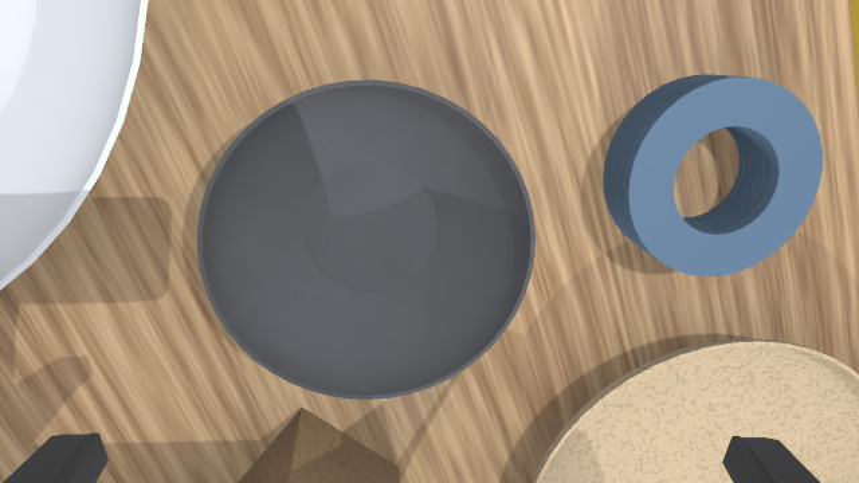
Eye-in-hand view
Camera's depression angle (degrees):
71
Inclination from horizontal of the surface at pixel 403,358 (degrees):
47
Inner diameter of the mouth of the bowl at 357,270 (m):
0.09
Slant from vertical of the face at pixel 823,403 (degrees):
68
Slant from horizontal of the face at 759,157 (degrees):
90
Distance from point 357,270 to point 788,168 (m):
0.13
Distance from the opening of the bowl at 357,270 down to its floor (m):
0.02
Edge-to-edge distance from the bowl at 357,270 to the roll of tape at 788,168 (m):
0.03
